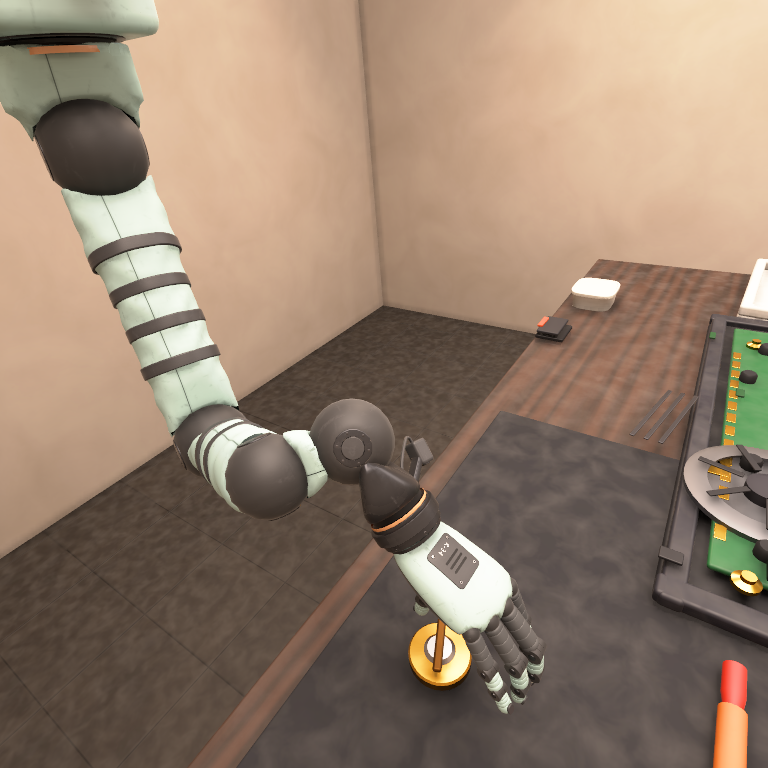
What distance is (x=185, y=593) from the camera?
1.504 m

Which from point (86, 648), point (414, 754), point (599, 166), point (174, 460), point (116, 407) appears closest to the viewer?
point (414, 754)

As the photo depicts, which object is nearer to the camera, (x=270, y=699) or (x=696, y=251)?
(x=270, y=699)

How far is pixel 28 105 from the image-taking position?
50.2cm

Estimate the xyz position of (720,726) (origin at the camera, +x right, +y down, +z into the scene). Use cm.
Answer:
(33.0, 33.6, 46.9)

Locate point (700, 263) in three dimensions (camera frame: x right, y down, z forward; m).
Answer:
(1.452, -0.553, 2.190)

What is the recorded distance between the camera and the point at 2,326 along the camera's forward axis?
152.1cm

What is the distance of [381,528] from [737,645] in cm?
46.8

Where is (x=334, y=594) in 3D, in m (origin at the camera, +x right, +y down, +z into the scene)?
(-0.068, 0.289, 0.656)

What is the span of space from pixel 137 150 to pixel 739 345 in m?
1.201

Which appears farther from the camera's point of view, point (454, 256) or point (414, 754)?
point (454, 256)

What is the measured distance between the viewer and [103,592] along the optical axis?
5.019 ft

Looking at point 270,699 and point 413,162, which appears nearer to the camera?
point 270,699

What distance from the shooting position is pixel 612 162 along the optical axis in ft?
7.185

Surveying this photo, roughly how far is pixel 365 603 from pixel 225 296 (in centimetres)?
187.1

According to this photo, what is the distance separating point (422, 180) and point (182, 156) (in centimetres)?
136.1

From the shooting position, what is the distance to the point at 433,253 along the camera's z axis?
2.935 m

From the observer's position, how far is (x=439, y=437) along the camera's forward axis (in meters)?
2.066

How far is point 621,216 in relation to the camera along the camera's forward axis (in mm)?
2275

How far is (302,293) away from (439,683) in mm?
2336

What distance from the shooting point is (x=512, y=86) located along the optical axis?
2.266 metres

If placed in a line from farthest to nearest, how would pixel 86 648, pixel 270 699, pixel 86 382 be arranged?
pixel 86 382
pixel 86 648
pixel 270 699

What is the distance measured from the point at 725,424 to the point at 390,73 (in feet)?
8.212
